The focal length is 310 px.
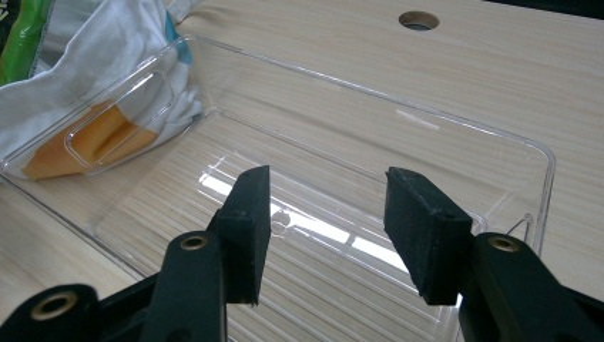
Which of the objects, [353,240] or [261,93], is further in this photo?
[261,93]

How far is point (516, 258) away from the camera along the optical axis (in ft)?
0.206

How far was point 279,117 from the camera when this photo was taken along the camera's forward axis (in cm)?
29.3

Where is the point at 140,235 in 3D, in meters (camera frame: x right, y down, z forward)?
(-0.118, 0.048, 0.226)

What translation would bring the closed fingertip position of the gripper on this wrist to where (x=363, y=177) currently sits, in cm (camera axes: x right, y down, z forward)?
(4.1, -0.1, 13.5)

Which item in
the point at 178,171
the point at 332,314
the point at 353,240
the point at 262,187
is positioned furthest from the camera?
the point at 178,171

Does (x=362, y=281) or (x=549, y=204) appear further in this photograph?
(x=549, y=204)

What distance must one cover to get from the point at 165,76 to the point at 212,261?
0.235 m

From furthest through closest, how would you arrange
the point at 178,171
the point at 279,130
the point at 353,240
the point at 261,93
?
the point at 261,93 → the point at 279,130 → the point at 178,171 → the point at 353,240

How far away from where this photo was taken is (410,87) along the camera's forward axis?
1.014 feet

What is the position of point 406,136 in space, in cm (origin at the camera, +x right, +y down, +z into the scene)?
(9.2, -3.0, 27.1)

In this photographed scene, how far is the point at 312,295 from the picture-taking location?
0.195m

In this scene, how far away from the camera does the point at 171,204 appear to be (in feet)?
0.790

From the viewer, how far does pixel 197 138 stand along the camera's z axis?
282mm

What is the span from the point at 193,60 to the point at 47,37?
120 millimetres

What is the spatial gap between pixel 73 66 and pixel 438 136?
10.77 inches

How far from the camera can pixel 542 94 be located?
294 mm

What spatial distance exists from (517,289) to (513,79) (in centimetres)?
33.0

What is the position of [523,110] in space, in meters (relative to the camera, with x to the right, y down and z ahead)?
(0.205, -0.056, 0.283)

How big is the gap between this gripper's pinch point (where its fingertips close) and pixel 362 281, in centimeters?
11.2

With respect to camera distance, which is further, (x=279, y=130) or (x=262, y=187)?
(x=279, y=130)

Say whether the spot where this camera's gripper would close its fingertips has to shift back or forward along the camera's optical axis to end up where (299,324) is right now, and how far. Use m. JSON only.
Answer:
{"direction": "forward", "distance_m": 0.073}

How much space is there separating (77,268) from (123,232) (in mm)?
35

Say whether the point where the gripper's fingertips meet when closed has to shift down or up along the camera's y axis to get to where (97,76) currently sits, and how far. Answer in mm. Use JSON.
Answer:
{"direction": "up", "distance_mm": 70}

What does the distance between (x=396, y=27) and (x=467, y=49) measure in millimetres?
87

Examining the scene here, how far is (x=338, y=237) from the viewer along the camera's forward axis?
0.714ft

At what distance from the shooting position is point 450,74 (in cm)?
31.8
